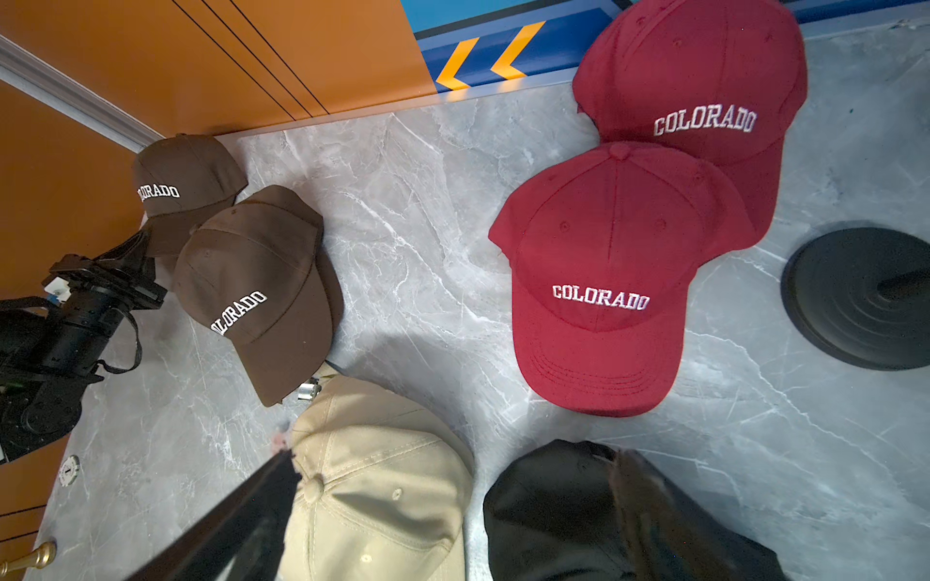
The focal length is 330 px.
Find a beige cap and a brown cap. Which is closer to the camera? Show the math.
Beige cap: pixel (385, 466), depth ~ 25.9 cm
Brown cap: pixel (256, 283), depth ~ 38.5 cm
Compare the depths: 25.9 < 38.5
Answer: beige cap
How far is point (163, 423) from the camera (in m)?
0.480
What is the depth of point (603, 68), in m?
0.354
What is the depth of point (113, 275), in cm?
42.9
